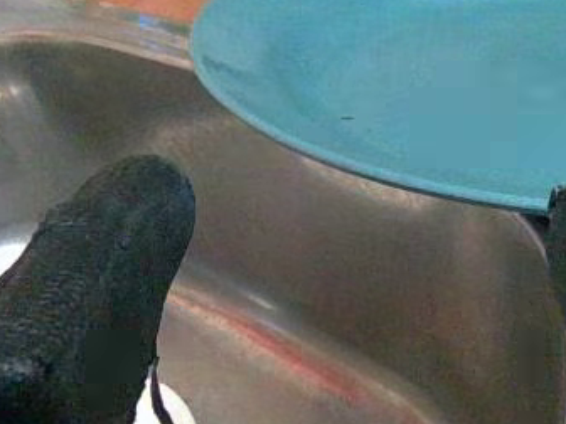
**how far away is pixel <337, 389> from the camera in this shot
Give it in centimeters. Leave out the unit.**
33.1

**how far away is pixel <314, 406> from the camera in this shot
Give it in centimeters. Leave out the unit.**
33.4

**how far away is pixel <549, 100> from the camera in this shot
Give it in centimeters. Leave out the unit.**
22.0

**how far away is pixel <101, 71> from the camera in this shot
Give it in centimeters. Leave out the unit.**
34.7

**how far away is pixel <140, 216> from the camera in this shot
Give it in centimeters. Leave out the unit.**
8.6

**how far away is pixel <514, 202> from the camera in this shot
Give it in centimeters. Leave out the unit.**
13.2

